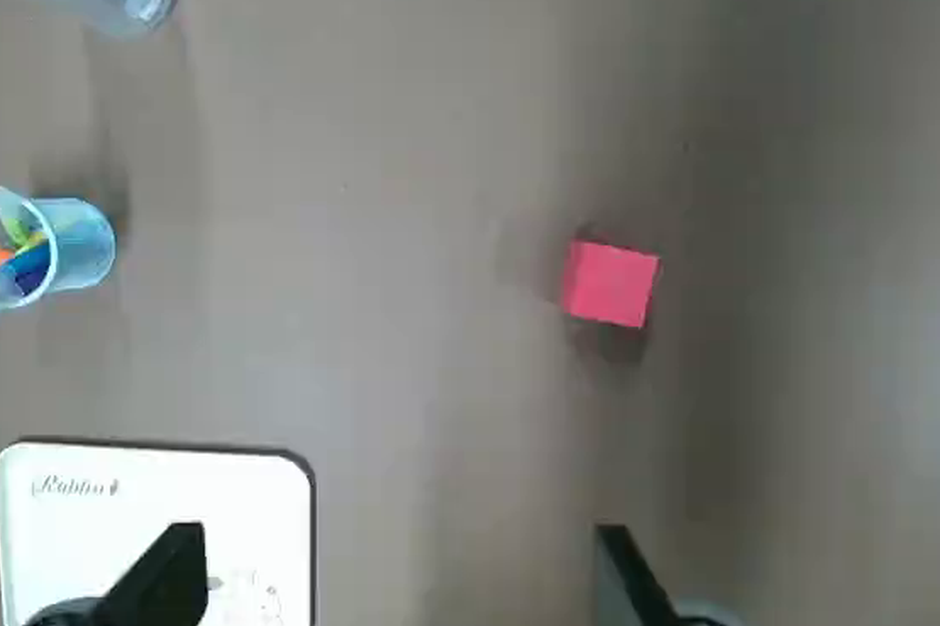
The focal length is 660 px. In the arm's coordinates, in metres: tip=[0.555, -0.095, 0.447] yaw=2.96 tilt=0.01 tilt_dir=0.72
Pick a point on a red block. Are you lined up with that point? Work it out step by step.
Red block: pixel (607, 280)
Going straight down, the gripper lands at: (440, 312)
Error right in the picture ~ 0.136 m
Error up in the picture ~ 0.033 m
Picture right, in the arm's axes = (cos(yaw), sin(yaw)) = (cos(2.96), sin(2.96)) = (-0.984, 0.181)
Picture up, in the arm's axes = (-sin(yaw), cos(yaw)) = (-0.181, -0.984)
Move = error right * picture right + error up * picture up = 0.136 * (-0.984, 0.181) + 0.033 * (-0.181, -0.984) = (-0.140, -0.008) m
Goal = tip + move = (0.555, -0.095) + (-0.140, -0.008) = (0.415, -0.103) m
Length of the move = sqrt((-0.140)**2 + (-0.008)**2) = 0.140 m
Lined up (within 0.02 m)? 0.140 >= 0.02, so no
